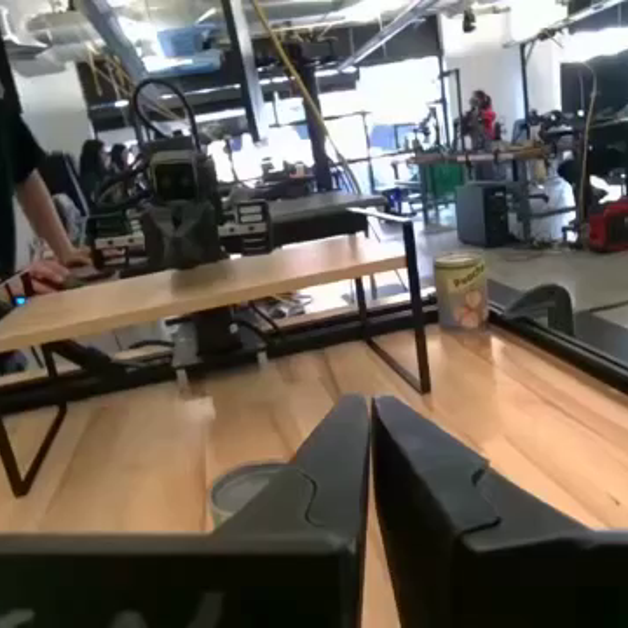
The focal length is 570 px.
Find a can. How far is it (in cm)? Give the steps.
Pixel: (457, 267)
Edges: (458, 252), (463, 326)
Size in pixels = √((463 - 458)² + (326 - 252)²) = 74 px
Physical size ≈ 9.7 cm
Distance from the camera = focal length · physical size / size in pixels = 570 · 9.7 / 74 = 74.7 cm
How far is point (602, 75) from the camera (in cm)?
412.6
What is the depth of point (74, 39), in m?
4.257
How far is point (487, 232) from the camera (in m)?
5.056
